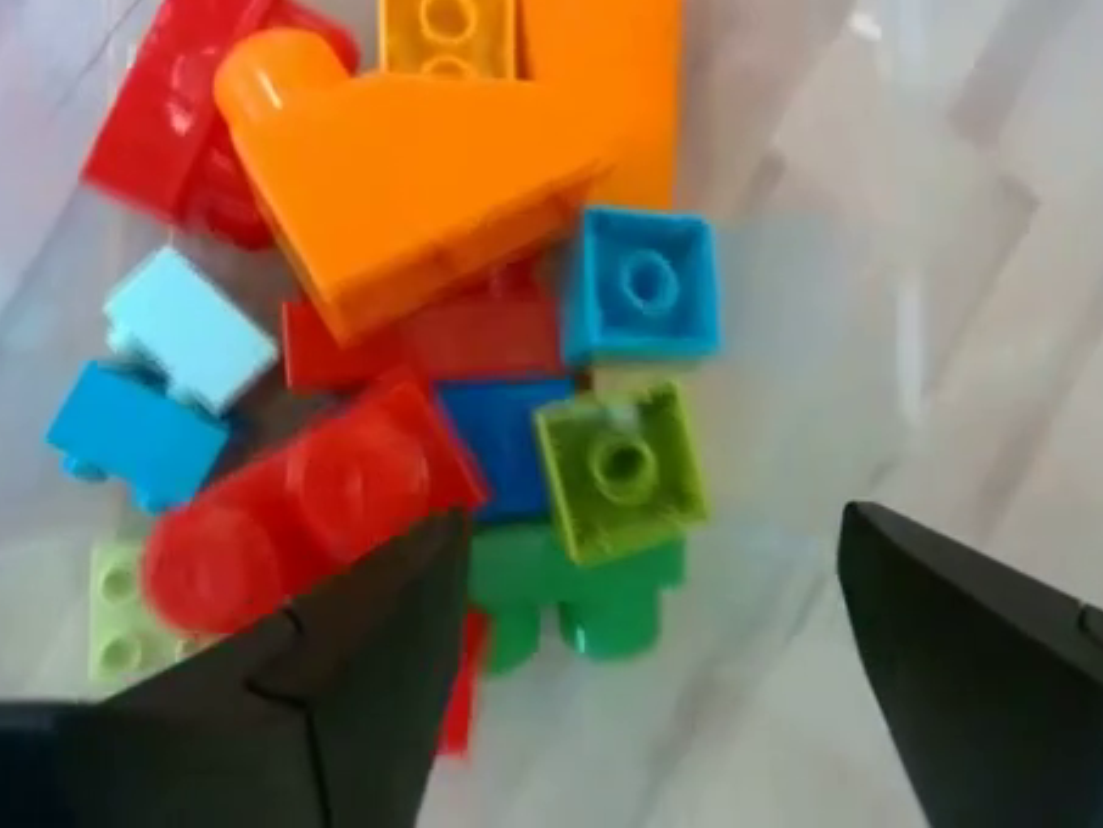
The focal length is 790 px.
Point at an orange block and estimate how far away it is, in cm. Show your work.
Position in the image: (424, 174)
Opposite edges: (269, 206), (518, 83)
Apparent size = sqrt((518 - 269)^2 + (206 - 83)^2) = 278 px
Real size ≈ 5.5 cm
Distance = focal length * real size / apparent size = 790 * 5.5 / 278 = 15.6 cm
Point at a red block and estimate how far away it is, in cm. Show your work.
Position in the image: (376, 471)
Opposite edges: (158, 612), (451, 429)
Apparent size = sqrt((451 - 158)^2 + (612 - 429)^2) = 345 px
Real size ≈ 6.2 cm
Distance = focal length * real size / apparent size = 790 * 6.2 / 345 = 14.2 cm
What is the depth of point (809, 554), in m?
0.24
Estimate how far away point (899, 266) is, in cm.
24.7
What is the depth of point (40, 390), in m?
0.19
